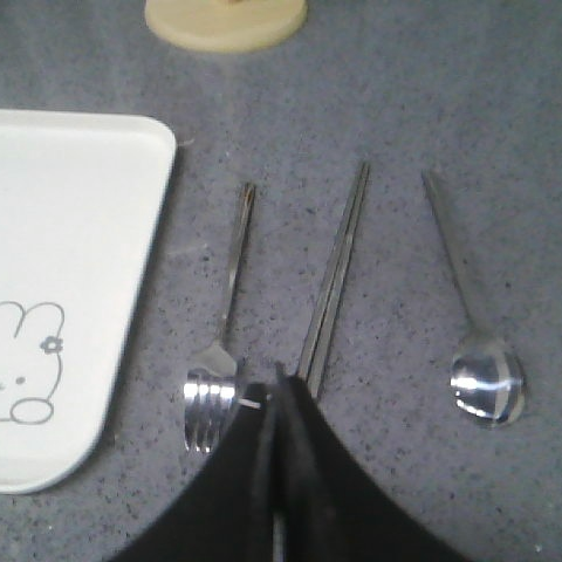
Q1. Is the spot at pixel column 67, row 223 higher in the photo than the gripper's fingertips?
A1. Yes

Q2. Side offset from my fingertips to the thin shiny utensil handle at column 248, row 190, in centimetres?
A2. Left: 1.7 centimetres

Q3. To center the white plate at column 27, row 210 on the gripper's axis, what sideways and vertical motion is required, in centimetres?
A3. Left: 15.7 centimetres and down: 2.4 centimetres

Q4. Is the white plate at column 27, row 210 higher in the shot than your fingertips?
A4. Yes

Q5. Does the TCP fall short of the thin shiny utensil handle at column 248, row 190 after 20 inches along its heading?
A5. No

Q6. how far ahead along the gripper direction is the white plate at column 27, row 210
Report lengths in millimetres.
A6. 259 millimetres

